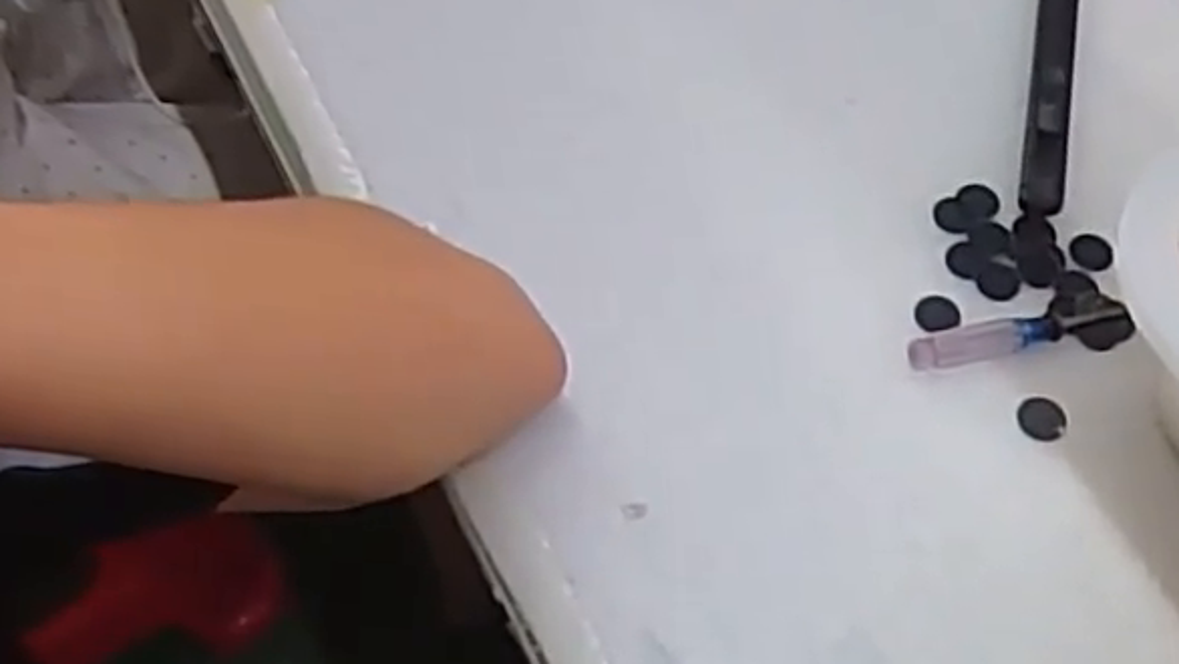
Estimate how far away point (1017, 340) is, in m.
0.41
